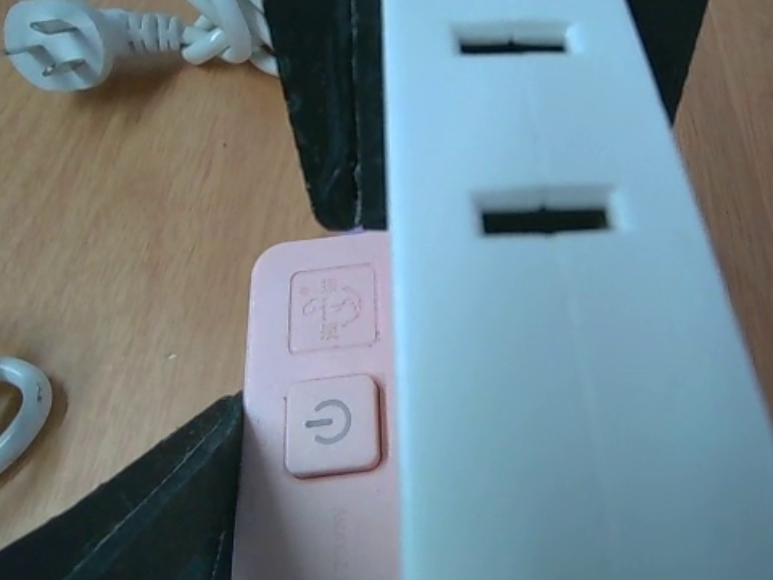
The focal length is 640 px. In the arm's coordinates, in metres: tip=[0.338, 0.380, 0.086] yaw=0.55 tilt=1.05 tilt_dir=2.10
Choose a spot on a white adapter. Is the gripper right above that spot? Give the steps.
White adapter: pixel (590, 455)
Spot straight below the gripper: (469, 434)
Gap right in the picture: about 0.003 m
Gap up in the picture: about -0.020 m
Picture right, in the arm's axes = (cos(yaw), sin(yaw)) = (cos(0.55), sin(0.55)) = (0.853, 0.523)
Picture up, in the arm's axes = (-sin(yaw), cos(yaw)) = (-0.523, 0.853)
Move = gap right * picture right + gap up * picture up = 0.003 * (0.853, 0.523) + (-0.020) * (-0.523, 0.853) = (0.013, -0.015) m
New position = tip + move = (0.338, 0.380) + (0.013, -0.015) = (0.351, 0.365) m
Length of the move = sqrt(0.013^2 + (-0.015)^2) = 0.01985 m
Lined up (within 0.02 m)? 0.01985 < 0.02, so yes
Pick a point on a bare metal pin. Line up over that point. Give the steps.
Bare metal pin: pixel (71, 65)
Spot straight below the gripper: (469, 434)
Gap right in the picture: about -0.138 m
Gap up in the picture: about 0.138 m
Picture right, in the arm's axes = (cos(yaw), sin(yaw)) = (cos(0.55), sin(0.55)) = (0.853, 0.523)
Picture up, in the arm's axes = (-sin(yaw), cos(yaw)) = (-0.523, 0.853)
Move = gap right * picture right + gap up * picture up = -0.138 * (0.853, 0.523) + 0.138 * (-0.523, 0.853) = (-0.190, 0.046) m
New position = tip + move = (0.338, 0.380) + (-0.190, 0.046) = (0.148, 0.426) m
Length of the move = sqrt((-0.190)^2 + 0.046^2) = 0.195 m
Lined up before moving (within 0.02 m)? 0.195 >= 0.02, so no
